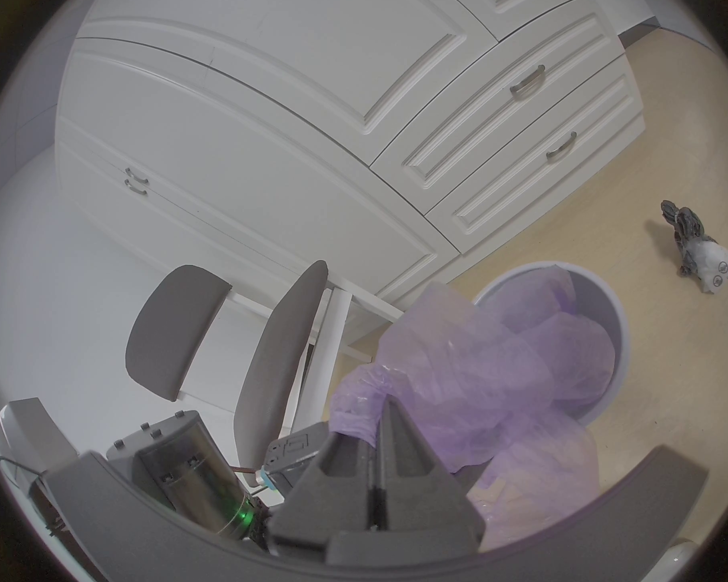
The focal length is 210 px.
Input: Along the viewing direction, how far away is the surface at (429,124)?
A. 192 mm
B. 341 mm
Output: B
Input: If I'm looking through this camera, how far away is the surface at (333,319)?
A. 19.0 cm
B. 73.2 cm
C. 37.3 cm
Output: C
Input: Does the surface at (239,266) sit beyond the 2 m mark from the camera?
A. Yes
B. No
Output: B
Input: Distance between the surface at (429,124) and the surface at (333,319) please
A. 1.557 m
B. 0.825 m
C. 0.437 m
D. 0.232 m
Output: C
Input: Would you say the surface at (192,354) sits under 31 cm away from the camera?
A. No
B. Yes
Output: A
